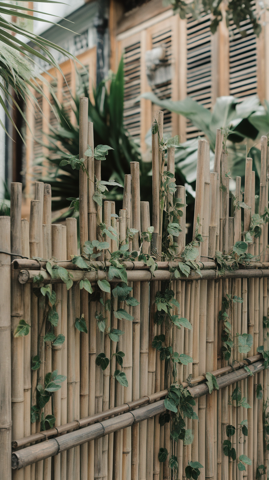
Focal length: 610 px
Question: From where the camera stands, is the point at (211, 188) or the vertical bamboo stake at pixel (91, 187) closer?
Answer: vertical bamboo stake at pixel (91, 187)

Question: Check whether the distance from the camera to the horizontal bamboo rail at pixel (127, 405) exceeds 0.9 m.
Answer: Yes

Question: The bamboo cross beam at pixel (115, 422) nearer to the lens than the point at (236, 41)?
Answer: Yes

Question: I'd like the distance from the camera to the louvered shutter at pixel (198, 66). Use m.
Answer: 4.84

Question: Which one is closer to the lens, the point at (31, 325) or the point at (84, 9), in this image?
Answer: point at (31, 325)

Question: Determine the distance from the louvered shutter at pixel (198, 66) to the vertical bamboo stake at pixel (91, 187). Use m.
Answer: 3.03

